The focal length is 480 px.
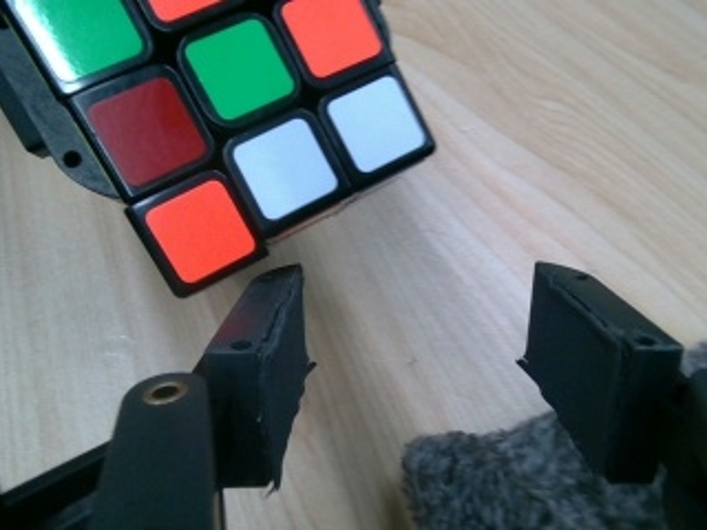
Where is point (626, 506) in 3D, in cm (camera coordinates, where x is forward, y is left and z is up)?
(8.4, -5.0, -4.4)

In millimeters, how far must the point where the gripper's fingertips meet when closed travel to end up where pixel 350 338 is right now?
45

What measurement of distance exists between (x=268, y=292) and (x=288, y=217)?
0.076 feet

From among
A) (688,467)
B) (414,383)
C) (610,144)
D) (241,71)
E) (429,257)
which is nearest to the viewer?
(688,467)

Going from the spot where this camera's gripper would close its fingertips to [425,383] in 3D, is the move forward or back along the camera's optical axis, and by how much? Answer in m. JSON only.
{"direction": "forward", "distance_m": 0.032}

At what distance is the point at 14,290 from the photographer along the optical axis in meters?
0.161

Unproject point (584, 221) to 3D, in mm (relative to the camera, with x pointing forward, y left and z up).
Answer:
(178, -88, 16)

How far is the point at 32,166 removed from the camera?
191 mm

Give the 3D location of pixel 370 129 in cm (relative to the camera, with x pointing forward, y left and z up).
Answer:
(10.8, -0.4, 3.1)

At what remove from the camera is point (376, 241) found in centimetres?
17.2

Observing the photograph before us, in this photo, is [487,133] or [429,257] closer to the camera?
[429,257]

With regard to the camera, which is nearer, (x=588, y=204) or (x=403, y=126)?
(x=403, y=126)

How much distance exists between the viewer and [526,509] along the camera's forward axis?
0.333ft

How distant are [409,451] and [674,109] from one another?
0.207 m

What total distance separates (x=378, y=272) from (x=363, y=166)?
0.062 m

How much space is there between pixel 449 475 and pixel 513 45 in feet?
0.714

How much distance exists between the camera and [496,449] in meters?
0.115

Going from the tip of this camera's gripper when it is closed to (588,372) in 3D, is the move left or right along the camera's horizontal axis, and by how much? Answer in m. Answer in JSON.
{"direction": "right", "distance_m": 0.023}

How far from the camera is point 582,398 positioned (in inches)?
3.01

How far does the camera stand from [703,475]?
0.188ft

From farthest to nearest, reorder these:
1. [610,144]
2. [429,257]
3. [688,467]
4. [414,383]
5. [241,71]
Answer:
1. [610,144]
2. [429,257]
3. [414,383]
4. [241,71]
5. [688,467]

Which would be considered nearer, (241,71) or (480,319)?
(241,71)

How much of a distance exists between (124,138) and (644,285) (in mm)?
165

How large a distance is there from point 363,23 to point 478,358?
100 mm

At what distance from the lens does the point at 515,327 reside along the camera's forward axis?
0.154 metres

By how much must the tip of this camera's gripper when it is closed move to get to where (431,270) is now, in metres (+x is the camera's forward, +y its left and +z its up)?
(0.054, -0.013, 0.007)

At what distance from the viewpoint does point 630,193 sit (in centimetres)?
18.7
